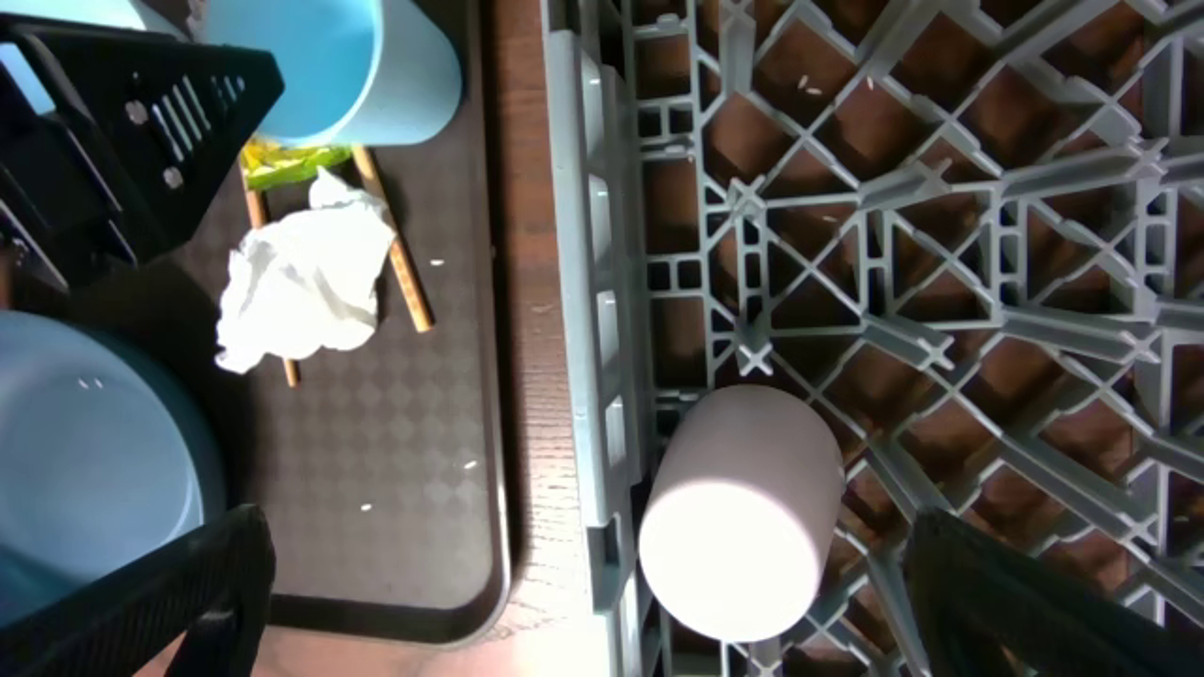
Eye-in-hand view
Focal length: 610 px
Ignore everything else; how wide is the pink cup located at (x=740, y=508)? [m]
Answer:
About 0.059 meters, judging by the image.
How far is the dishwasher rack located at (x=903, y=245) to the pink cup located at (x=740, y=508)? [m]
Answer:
About 0.138 meters apart.
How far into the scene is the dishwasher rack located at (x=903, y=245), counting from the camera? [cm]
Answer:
I'd say 24.9 centimeters.
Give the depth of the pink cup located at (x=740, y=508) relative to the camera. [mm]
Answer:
Looks like 185 millimeters.
